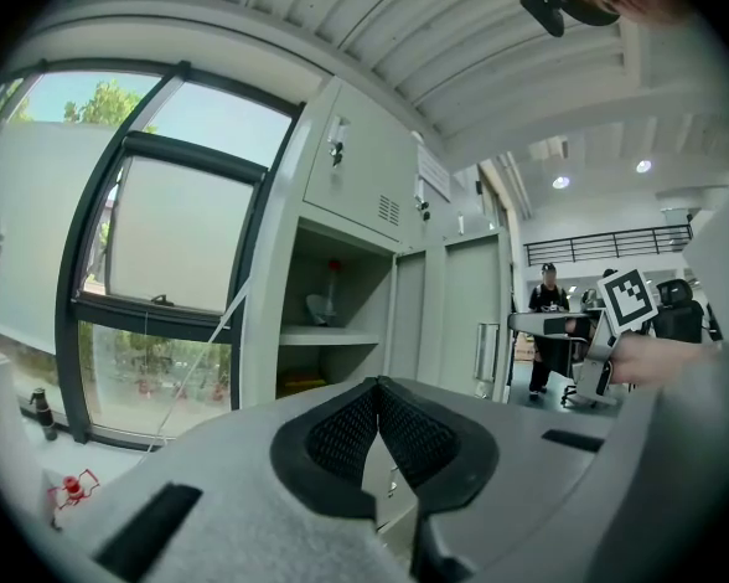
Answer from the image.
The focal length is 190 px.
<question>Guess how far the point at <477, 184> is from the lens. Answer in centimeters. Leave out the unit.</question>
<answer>215.8</answer>
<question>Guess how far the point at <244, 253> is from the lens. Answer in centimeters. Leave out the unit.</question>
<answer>79.2</answer>
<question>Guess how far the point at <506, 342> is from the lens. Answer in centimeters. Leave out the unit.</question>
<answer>23.5</answer>
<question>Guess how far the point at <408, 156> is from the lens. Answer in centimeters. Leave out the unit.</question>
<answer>49.6</answer>
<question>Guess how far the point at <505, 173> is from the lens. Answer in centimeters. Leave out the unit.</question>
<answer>375.6</answer>
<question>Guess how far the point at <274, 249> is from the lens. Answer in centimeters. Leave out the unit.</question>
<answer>27.6</answer>
